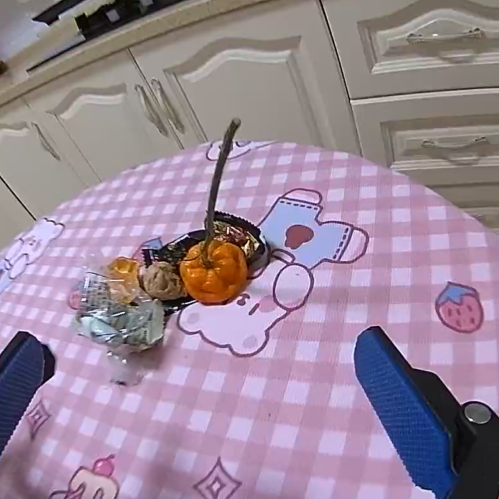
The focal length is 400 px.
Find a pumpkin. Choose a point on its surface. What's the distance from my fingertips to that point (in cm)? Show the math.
Where the fingertips would meet: pixel (203, 330), depth ≈ 12.9 cm
Pumpkin: pixel (220, 282), depth ≈ 24.4 cm
Ahead = object depth - fingertip depth = 24.4 - 12.9 = 11.5 cm
Right of the fingertips ≈ 1.1 cm
Down from the fingertips ≈ 0.1 cm
Straight-line distance = √(ahead² + right² + down²) = √(11.5² + 1.1² + 0.1²) = 11.6 cm
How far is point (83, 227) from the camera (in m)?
0.394
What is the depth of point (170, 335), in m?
0.249
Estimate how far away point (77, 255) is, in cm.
36.3
